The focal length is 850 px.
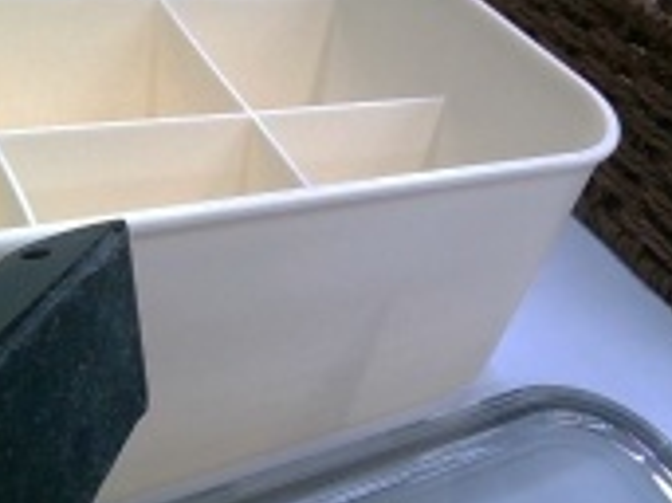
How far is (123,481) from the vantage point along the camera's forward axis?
16.5cm

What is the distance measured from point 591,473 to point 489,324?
48 millimetres

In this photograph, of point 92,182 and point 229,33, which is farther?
point 229,33

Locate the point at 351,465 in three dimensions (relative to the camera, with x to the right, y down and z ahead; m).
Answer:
(0.004, 0.047, 0.189)

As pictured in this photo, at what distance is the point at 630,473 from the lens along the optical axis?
20.4 cm

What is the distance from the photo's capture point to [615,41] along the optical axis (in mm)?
265

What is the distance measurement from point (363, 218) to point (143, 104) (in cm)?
13.4

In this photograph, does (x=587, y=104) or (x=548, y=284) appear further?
(x=548, y=284)

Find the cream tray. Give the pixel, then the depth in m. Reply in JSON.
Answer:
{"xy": [186, 233], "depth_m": 0.128}

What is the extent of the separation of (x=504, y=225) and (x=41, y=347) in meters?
0.11

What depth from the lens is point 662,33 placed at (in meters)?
0.25

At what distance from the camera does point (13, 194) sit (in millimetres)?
164

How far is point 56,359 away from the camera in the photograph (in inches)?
3.05

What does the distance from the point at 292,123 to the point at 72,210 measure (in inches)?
2.15

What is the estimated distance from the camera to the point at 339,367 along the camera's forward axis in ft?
0.57

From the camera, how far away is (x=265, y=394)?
0.17 m

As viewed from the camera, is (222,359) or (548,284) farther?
(548,284)

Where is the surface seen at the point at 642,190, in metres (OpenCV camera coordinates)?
(0.098, -0.019, 0.263)
